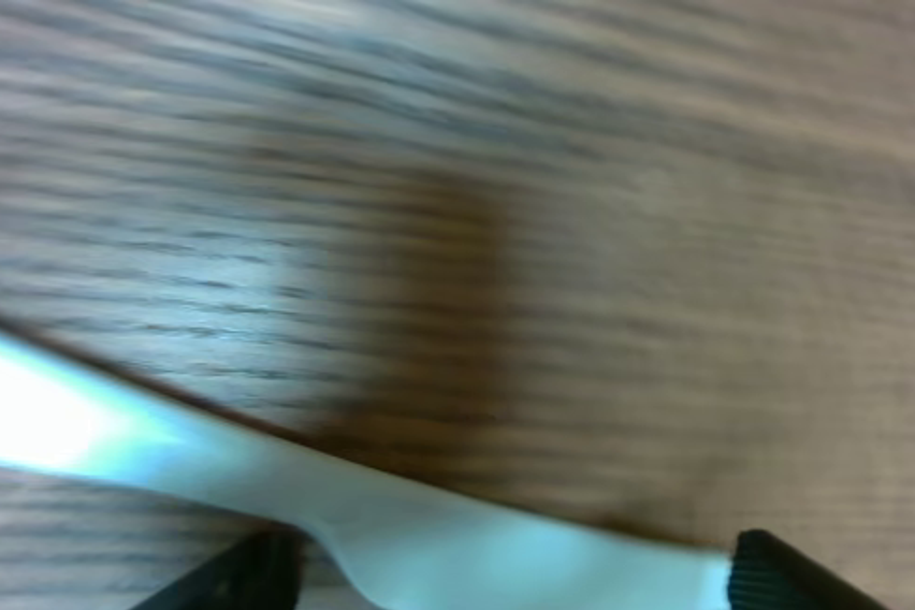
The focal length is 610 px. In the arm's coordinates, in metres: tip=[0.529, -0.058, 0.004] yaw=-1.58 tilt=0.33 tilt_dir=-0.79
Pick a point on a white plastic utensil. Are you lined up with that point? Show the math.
White plastic utensil: at (463, 562)
Going straight down, the gripper lands at: (487, 526)
Offset right in the picture ≈ -0.004 m
Offset up in the picture ≈ -0.006 m
Picture right, in the arm's axes = (cos(yaw), sin(yaw)) = (cos(-1.58), sin(-1.58)) = (-0.009, -1.000)
Picture up, in the arm's axes = (-sin(yaw), cos(yaw)) = (1.000, -0.009)
Move = offset right × picture right + offset up × picture up = -0.004 × (-0.009, -1.000) + (-0.006) × (1.000, -0.009) = (-0.006, 0.004) m
Goal = tip + move = (0.529, -0.058) + (-0.006, 0.004) = (0.523, -0.054) m
Length of the move = √((-0.006)² + 0.004²) = 0.007 m
Lined up (within 0.02 m)? 0.007 < 0.02, so yes
